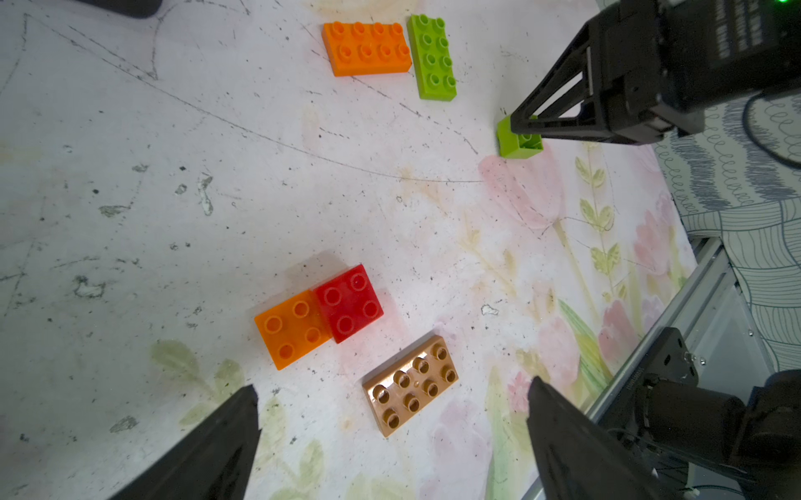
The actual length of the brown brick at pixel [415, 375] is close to 64 mm.
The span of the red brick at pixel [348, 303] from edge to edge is 31 mm.
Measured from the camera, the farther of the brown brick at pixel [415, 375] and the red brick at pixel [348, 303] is the brown brick.
